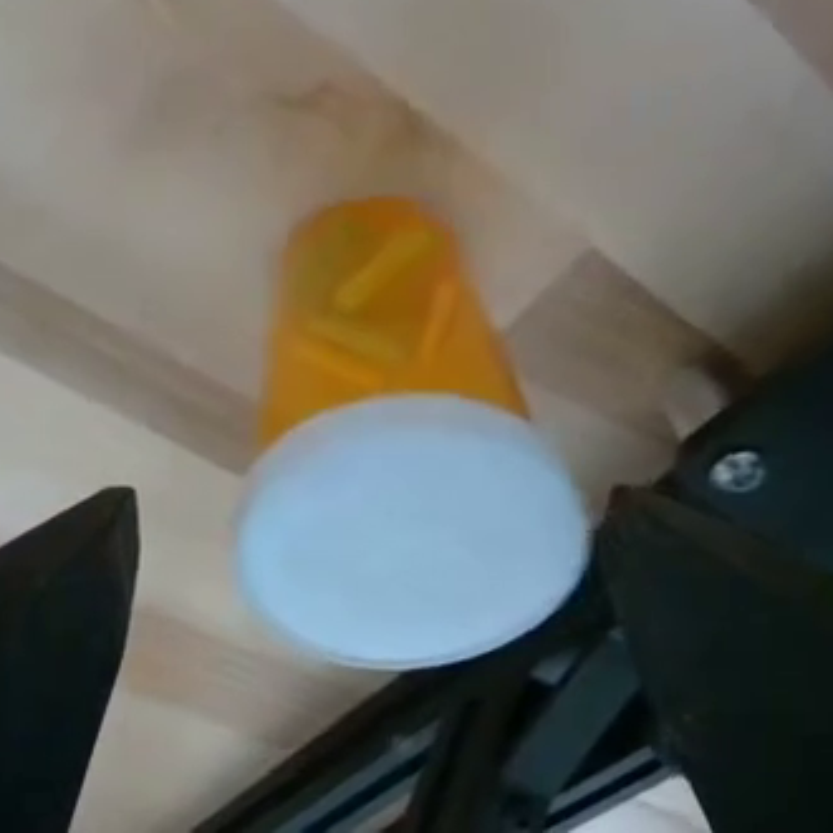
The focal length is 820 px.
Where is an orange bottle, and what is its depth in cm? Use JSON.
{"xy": [395, 440], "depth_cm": 9.6}
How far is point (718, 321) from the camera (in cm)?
16.4
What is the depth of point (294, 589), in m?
0.111
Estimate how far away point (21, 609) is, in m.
0.071
